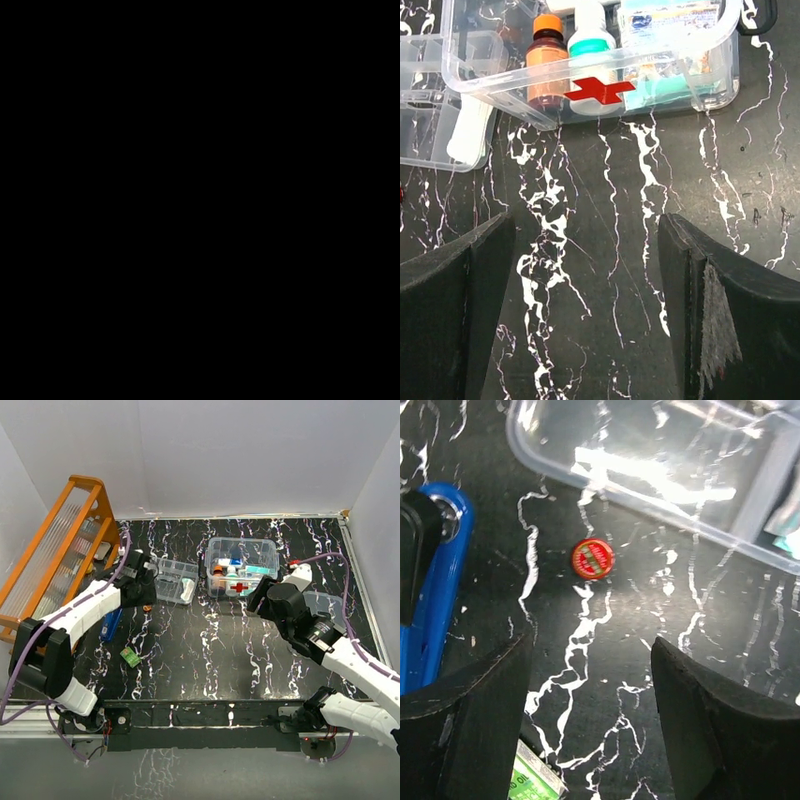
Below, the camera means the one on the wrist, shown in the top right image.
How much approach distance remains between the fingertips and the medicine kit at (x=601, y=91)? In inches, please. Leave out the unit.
6.2
